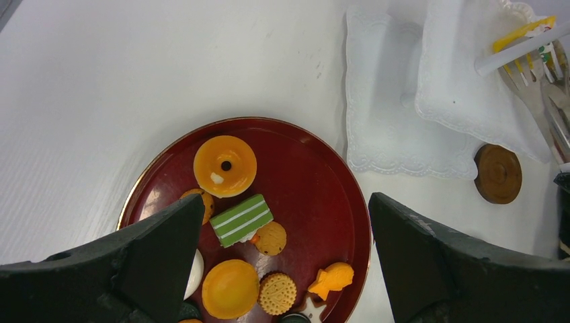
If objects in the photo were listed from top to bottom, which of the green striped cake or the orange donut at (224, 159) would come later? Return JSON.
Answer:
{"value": "the green striped cake"}
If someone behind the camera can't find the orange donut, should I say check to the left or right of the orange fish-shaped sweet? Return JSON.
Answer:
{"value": "left"}
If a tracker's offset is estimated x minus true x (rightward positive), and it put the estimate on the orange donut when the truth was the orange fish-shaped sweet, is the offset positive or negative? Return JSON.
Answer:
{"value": "negative"}
